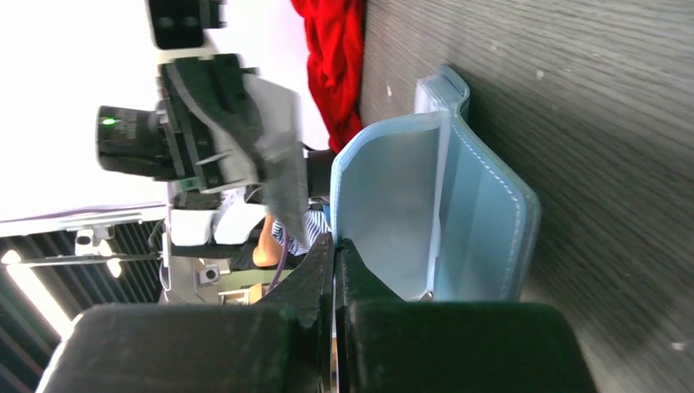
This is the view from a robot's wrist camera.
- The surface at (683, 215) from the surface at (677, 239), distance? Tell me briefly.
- roughly 0.6 centimetres
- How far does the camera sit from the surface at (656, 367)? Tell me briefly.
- About 9.7 centimetres from the camera.
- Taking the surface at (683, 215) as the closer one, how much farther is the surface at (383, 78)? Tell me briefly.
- Something like 24.3 centimetres.
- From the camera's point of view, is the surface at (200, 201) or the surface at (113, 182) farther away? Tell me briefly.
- the surface at (113, 182)
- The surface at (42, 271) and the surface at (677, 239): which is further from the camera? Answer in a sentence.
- The more distant is the surface at (42, 271).
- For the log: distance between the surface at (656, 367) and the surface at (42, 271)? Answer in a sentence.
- They're about 368.9 centimetres apart.
